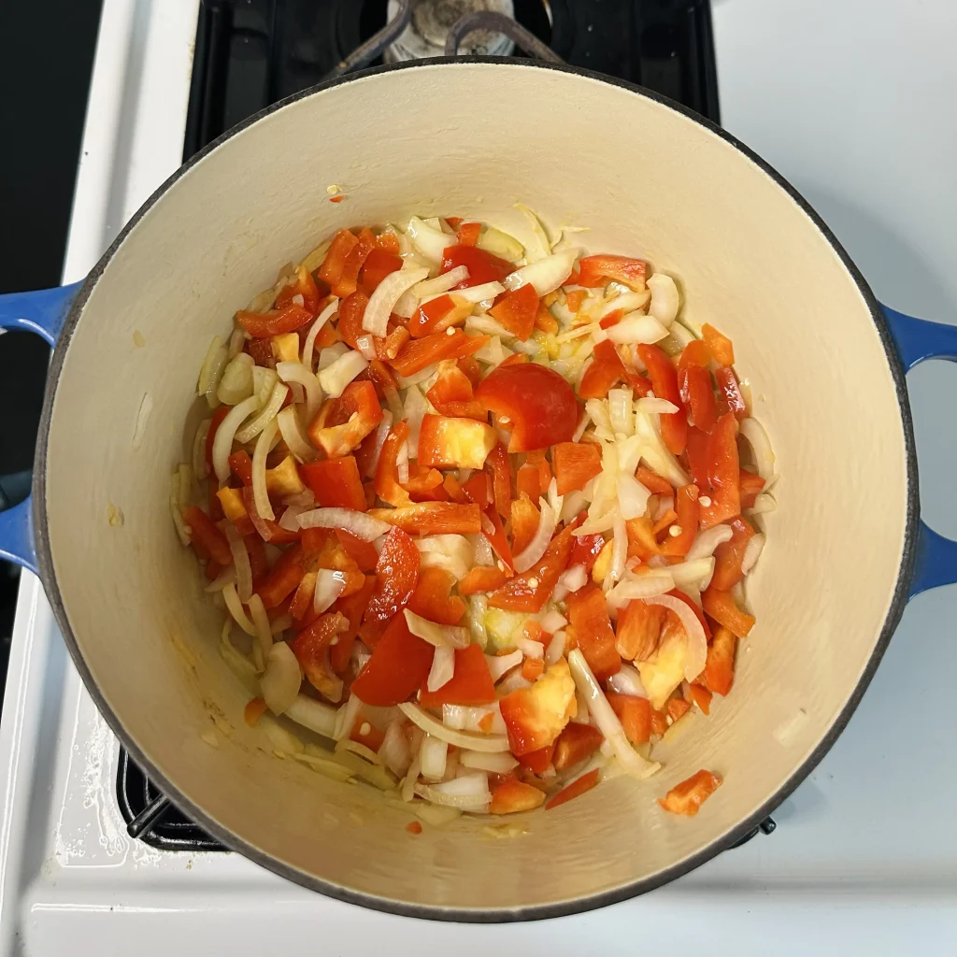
Question: Depth-wise, which is further back, the chopped red bell pepper at <722, 473> or the black pot rim? Format: JSON
Answer: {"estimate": "chopped red bell pepper"}

Question: Tell me how wide the diced pepper piece at <432, 518> is. Report lengths in cm. Format: JSON
Answer: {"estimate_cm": 1.2}

Question: width of the black pot rim (cm)? Format: JSON
Answer: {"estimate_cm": 24.8}

Question: What's the camera depth reading for the red pepper chunk at <667, 392> (cm)? Format: JSON
Answer: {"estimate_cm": 42.2}

Question: Please tell me how long the sliced white onion at <607, 719> is. Report lengths in cm. Format: JSON
Answer: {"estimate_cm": 5.1}

Question: Please compute the straight-line distance between the chopped red bell pepper at <722, 473> and the red pepper chunk at <667, 392>. Report lengths in cm. Format: JSON
Answer: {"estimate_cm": 3.7}

Question: Longest visible extent of the chopped red bell pepper at <722, 473> (cm)? Format: JSON
Answer: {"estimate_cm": 4.1}

Question: What does the chopped red bell pepper at <722, 473> measure across (cm)? Format: JSON
Answer: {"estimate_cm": 1.1}

